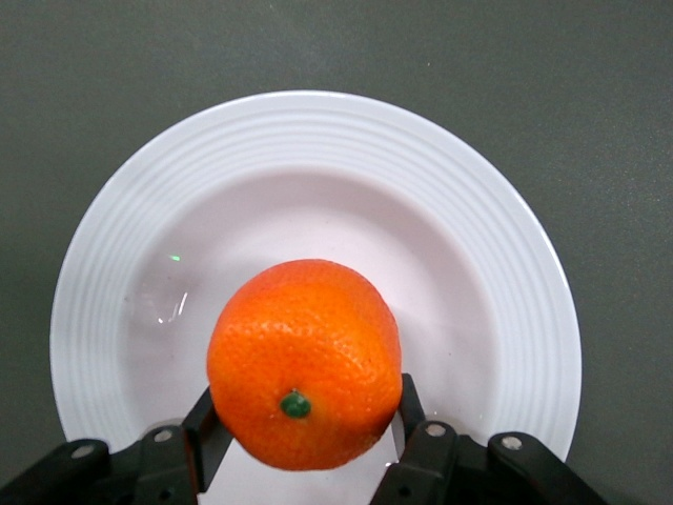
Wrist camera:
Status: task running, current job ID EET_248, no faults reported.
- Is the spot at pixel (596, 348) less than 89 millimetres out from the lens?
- No
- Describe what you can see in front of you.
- An orange fruit with a green stem spot is between my two black gripper fingers. Below it is a white plate with ridged rings around its rim. The plate rests on a plain dark grey-green surface.
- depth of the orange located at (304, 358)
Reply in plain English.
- Roughly 114 millimetres.
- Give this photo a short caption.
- Gripper around an orange over a plate
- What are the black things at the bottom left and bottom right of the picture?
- Your gripper's fingers
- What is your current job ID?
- EET_248
